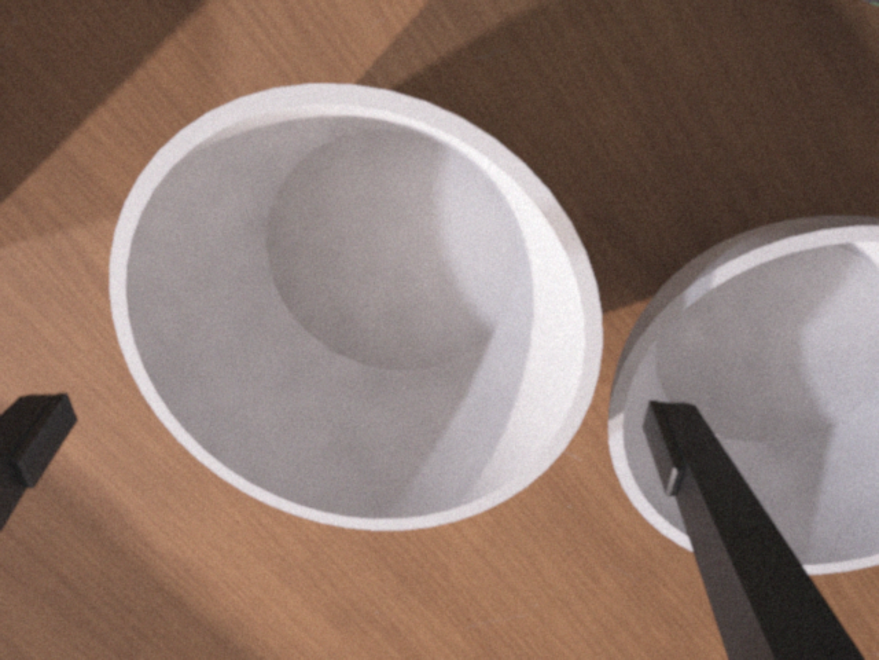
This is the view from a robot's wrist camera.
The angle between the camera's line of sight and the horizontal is 61°.
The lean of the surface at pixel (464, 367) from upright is 20°.
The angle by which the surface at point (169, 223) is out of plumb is 14°.
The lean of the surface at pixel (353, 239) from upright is 90°.
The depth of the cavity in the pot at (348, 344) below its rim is 4.6 centimetres.
